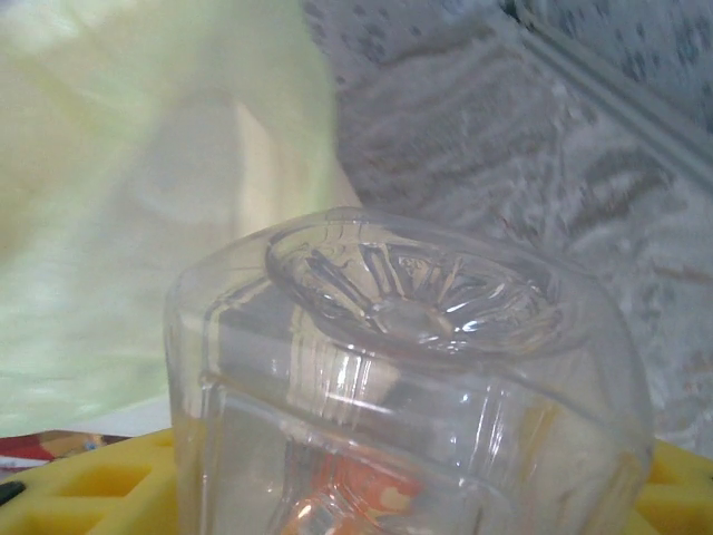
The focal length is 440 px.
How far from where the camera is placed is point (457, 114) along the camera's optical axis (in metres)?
0.491

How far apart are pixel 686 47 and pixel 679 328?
26.5 centimetres

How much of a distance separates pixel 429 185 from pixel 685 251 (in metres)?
0.230

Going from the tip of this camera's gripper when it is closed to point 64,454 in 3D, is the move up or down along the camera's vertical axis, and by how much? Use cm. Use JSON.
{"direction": "down", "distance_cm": 14.0}

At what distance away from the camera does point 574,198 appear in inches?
15.30

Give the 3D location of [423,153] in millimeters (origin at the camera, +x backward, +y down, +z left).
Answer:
(-482, -127, -73)

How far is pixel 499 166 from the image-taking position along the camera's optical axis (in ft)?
1.430

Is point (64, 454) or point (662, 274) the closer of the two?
point (662, 274)

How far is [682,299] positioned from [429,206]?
0.744 feet

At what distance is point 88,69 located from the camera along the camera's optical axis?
30.3 centimetres

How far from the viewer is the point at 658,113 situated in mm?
415

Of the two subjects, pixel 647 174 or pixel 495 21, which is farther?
pixel 495 21

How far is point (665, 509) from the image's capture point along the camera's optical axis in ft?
0.189

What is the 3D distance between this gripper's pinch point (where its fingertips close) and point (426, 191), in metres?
0.389

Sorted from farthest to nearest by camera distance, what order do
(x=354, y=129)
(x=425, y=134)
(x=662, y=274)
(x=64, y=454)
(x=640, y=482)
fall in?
(x=354, y=129) > (x=425, y=134) > (x=64, y=454) > (x=662, y=274) > (x=640, y=482)

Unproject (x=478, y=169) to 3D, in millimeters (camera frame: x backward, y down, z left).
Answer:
(-445, -100, -123)

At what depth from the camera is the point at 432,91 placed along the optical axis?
1.715 ft

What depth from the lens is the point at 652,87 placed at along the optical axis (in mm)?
444

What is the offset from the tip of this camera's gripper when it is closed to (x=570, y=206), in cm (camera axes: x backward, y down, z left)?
(-29.3, -9.0, -18.9)

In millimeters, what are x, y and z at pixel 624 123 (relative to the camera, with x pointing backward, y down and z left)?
(-406, -137, -251)

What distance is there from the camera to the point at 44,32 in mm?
282

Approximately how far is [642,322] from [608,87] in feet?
0.854

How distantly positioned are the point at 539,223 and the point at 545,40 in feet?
0.885

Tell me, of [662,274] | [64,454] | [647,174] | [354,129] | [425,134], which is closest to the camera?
[662,274]

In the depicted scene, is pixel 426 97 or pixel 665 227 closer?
pixel 665 227

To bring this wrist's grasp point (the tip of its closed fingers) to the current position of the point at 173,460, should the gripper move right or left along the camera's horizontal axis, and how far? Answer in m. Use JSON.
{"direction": "left", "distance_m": 0.031}

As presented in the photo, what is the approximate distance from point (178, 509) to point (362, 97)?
56.9 cm
